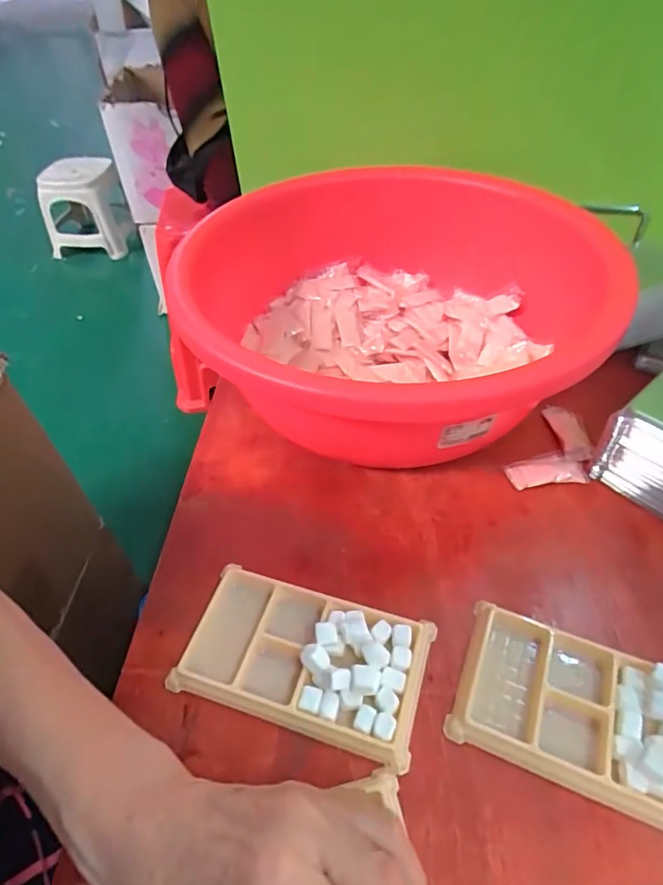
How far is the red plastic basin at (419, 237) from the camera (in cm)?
40.7
